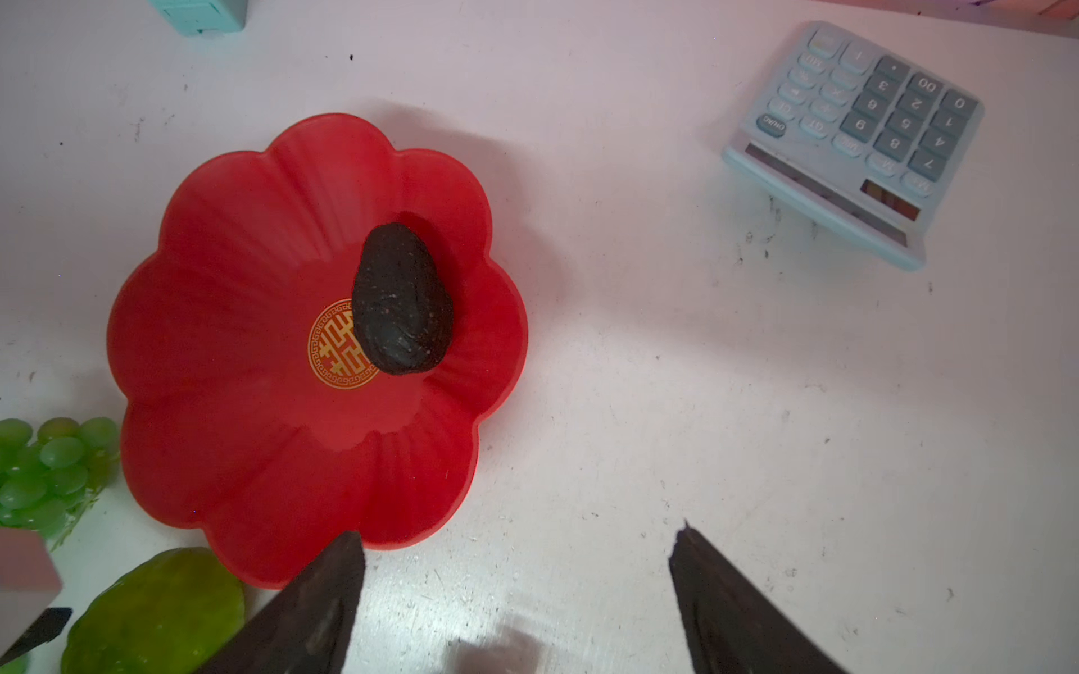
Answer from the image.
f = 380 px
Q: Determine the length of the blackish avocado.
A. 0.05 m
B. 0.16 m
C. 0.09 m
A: C. 0.09 m
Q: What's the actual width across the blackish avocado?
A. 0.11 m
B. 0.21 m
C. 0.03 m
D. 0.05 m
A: D. 0.05 m
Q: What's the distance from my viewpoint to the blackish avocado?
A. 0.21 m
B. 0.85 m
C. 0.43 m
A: A. 0.21 m
